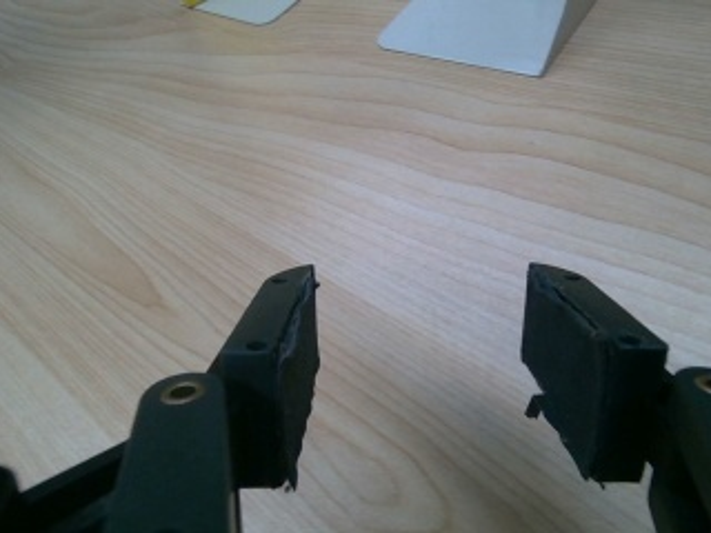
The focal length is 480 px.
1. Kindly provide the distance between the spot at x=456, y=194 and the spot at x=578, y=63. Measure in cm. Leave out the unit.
8.0
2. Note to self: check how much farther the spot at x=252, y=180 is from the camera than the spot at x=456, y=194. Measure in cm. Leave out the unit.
3.1
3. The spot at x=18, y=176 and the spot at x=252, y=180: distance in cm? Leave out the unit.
13.2
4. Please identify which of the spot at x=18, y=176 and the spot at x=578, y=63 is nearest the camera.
spot at x=578, y=63
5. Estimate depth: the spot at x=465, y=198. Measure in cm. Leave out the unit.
16.5
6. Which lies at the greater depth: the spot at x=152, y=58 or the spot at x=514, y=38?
spot at x=152, y=58
